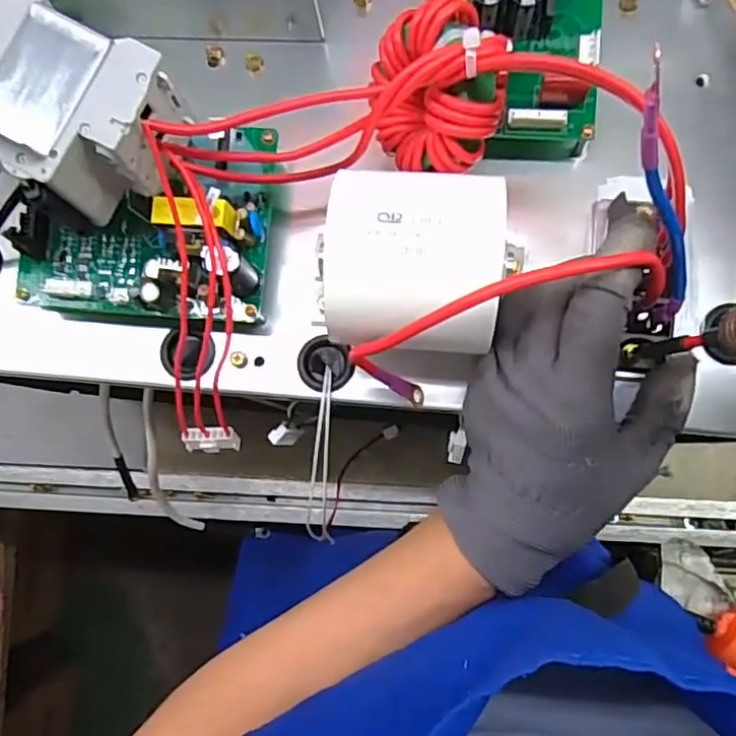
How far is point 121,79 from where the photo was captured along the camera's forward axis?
0.24 meters

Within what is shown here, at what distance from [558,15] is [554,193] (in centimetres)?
8.9

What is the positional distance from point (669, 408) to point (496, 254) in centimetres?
10.9

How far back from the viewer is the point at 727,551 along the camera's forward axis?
53.9cm

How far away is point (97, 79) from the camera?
24.5cm

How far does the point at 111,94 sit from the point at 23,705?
52.31 inches

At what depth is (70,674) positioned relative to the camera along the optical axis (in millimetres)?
1235

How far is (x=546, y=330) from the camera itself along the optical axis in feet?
0.83

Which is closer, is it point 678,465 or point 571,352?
point 571,352

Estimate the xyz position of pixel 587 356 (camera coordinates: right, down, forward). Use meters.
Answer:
(0.085, -0.004, 0.241)

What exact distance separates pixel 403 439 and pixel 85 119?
0.39 meters

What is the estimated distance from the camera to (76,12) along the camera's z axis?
1.156 ft

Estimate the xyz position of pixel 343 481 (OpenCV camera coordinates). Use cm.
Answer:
(-2.2, 10.3, 55.8)

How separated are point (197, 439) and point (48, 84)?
17.6cm

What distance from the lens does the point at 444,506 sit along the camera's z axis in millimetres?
300

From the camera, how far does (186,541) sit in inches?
55.40

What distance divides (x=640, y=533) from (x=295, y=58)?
46.1 cm

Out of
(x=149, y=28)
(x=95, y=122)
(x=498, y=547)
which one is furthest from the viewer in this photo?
(x=149, y=28)

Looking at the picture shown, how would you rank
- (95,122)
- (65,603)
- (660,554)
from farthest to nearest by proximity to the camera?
(65,603)
(660,554)
(95,122)

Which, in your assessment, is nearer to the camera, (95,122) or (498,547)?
(95,122)

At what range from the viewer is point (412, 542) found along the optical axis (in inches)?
11.86

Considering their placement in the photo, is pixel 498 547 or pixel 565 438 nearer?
pixel 565 438

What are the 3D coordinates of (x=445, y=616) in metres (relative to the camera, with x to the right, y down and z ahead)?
(0.035, 0.112, 0.277)
